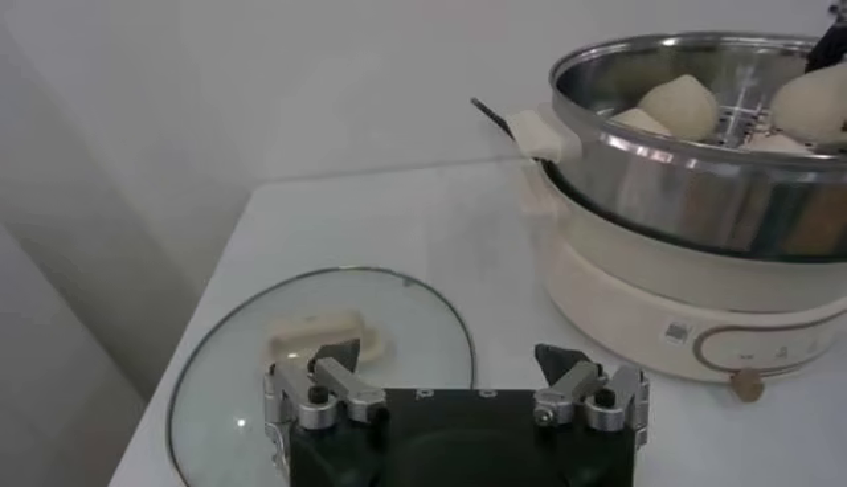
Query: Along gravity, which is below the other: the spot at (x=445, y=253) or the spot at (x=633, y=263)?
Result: The spot at (x=445, y=253)
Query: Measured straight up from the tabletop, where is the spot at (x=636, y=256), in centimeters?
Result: Roughly 12.0 centimeters
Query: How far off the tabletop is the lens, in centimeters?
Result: Roughly 35.5 centimeters
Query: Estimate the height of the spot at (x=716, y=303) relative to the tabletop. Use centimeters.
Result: Roughly 9.7 centimeters
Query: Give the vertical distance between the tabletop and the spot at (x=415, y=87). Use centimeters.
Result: Roughly 13.2 centimeters
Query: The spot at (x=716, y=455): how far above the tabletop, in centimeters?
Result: Roughly 0.0 centimeters
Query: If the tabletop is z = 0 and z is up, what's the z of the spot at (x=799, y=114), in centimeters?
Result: Roughly 19.6 centimeters
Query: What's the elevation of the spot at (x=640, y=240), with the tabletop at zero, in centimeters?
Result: Roughly 14.0 centimeters
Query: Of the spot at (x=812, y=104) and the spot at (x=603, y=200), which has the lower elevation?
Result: The spot at (x=603, y=200)
